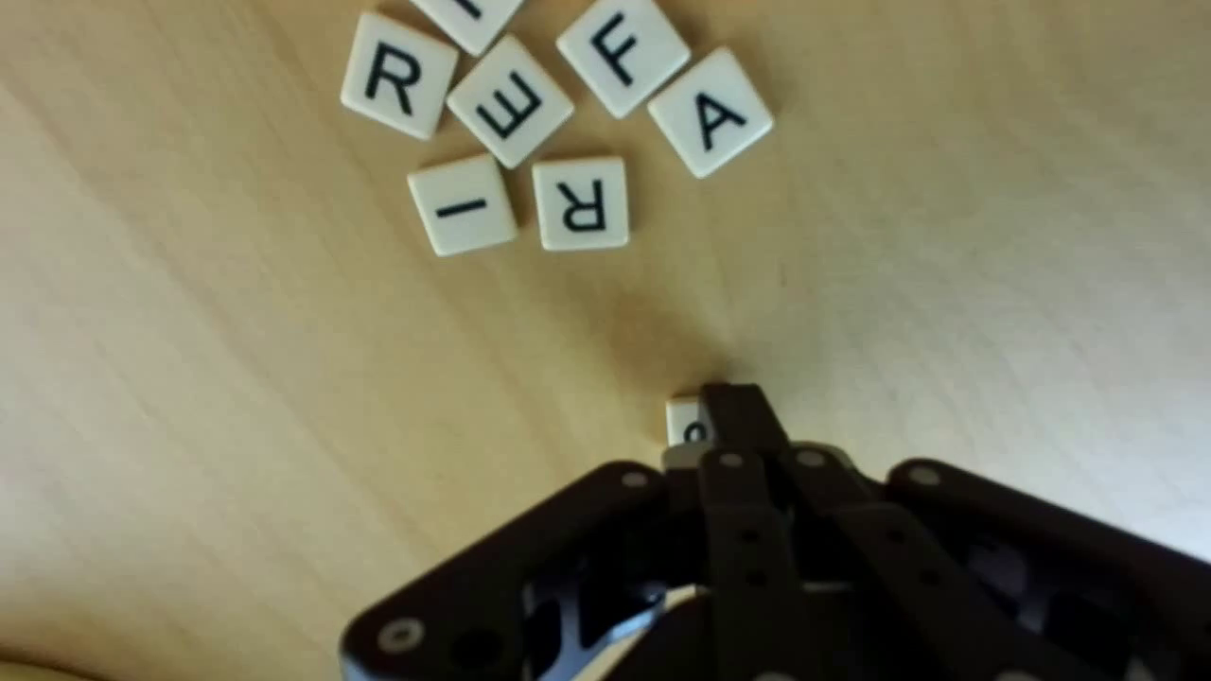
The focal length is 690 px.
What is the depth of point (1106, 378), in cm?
17.1
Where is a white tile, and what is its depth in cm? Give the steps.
Position in the image: (712, 116)
Edge pixels: (671, 142), (751, 85)
Apparent size = sqrt((751 - 671)^2 + (142 - 85)^2) = 98 px
Physical size ≈ 1.9 cm
Distance = focal length * physical size / apparent size = 690 * 1.9 / 98 = 13.4 cm
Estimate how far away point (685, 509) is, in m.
0.122
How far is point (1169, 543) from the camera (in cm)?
19.7
